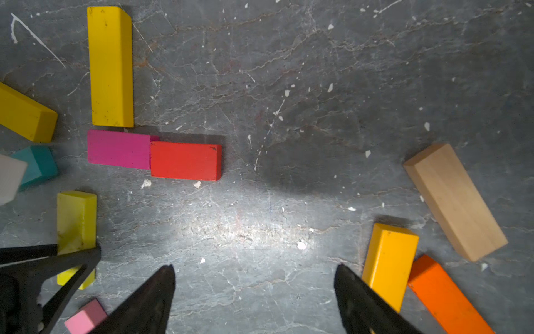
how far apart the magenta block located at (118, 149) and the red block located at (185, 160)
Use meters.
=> 0.061 meters
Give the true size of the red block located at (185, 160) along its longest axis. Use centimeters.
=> 6.2 centimeters
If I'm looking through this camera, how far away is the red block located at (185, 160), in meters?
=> 0.160 meters
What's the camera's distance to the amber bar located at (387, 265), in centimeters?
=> 15.7 centimeters
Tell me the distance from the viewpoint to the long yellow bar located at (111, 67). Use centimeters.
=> 15.7 centimeters
